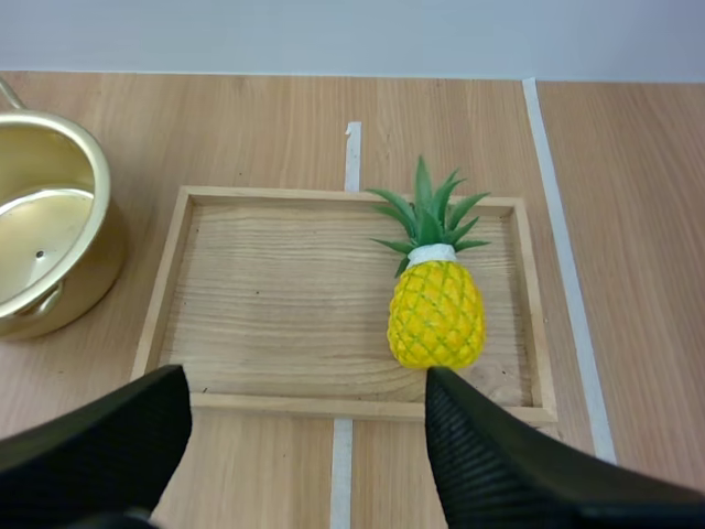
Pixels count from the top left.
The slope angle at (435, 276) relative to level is 18°.
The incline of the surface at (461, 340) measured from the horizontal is 30°.
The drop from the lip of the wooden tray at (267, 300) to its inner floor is 15 millimeters.
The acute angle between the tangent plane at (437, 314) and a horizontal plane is 10°.
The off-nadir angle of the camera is 26°.
